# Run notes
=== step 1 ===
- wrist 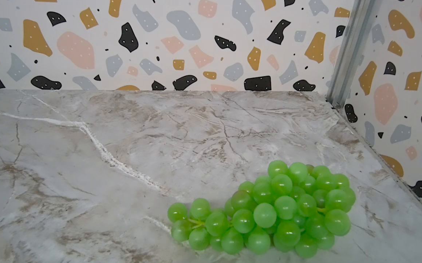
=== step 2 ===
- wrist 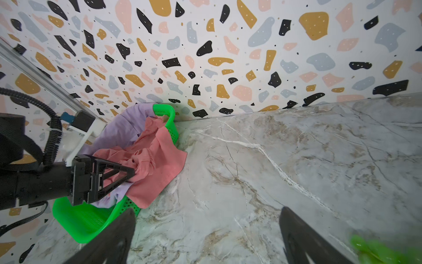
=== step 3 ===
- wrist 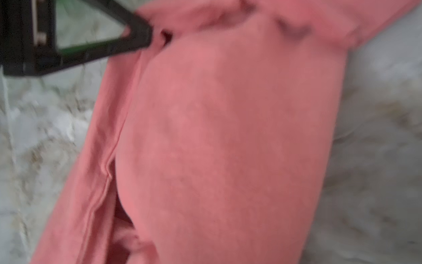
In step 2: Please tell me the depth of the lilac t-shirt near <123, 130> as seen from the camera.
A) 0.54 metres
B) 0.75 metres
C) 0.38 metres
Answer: A
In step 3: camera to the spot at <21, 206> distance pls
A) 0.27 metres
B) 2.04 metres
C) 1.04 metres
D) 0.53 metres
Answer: A
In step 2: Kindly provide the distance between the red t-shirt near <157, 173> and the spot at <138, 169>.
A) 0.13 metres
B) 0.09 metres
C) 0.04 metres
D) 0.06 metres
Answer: D
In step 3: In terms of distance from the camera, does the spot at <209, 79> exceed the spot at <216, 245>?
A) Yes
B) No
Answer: A
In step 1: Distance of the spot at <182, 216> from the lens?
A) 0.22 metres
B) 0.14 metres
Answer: A
